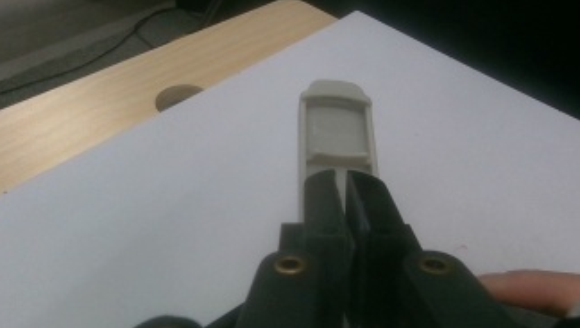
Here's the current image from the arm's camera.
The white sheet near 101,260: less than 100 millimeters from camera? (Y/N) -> N
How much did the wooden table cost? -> The photo doesn't show what the table cost, so I can't tell.
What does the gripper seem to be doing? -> Grasping a pale plastic object
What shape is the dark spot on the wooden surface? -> It is round, looking like an oval from this angle.
